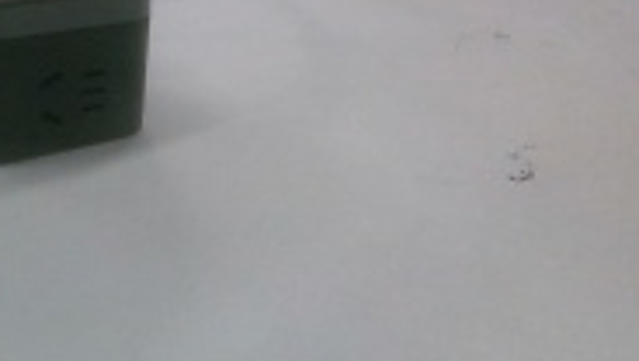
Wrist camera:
Of the two, the spot at [366, 157] and the spot at [515, 293], which is closest to the camera?
a: the spot at [515, 293]
b: the spot at [366, 157]
a
hey which is further back, the spot at [606, 300] or the spot at [178, 359]
a: the spot at [178, 359]
b: the spot at [606, 300]
b
Please tell me the depth of the spot at [362, 175] as seen from the camera.
a: 37.7 cm
b: 26.6 cm
b
